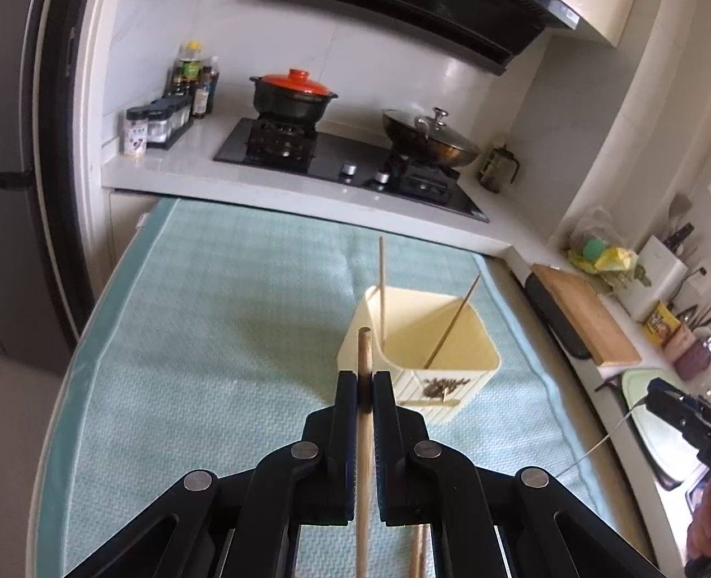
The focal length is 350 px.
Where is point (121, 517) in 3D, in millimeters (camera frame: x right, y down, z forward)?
(-235, 225, 227)

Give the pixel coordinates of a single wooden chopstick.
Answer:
(363, 461)

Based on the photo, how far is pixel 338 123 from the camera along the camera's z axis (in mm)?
1158

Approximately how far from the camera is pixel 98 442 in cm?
27.3

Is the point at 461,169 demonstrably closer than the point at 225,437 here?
No

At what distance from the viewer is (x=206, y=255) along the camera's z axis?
0.562m

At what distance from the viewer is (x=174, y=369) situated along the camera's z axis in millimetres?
377

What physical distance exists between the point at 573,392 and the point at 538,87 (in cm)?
114.9

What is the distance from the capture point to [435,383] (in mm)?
359

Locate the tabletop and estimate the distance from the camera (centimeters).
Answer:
[196,315], 46.1 centimeters

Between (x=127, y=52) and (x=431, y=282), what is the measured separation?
86.0 cm

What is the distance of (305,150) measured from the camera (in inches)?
34.68

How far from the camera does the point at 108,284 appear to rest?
44.1 cm

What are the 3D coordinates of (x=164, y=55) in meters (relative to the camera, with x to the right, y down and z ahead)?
(-0.545, -0.662, 0.704)

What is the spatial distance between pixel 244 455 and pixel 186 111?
91.6 cm

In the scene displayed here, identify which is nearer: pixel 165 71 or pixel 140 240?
pixel 140 240

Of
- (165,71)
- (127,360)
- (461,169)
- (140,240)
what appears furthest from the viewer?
(461,169)

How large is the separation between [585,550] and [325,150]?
104.1cm

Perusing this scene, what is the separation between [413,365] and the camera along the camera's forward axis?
0.502m
